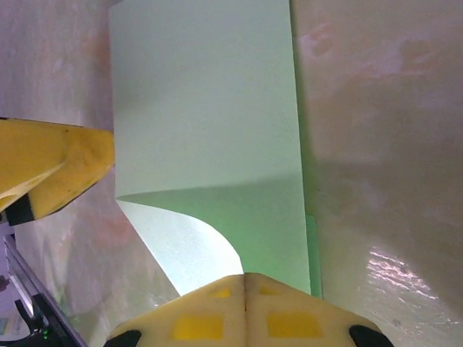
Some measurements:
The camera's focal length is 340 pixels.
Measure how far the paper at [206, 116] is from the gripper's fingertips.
78 millimetres
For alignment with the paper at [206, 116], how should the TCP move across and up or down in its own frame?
left 16 millimetres and up 27 millimetres
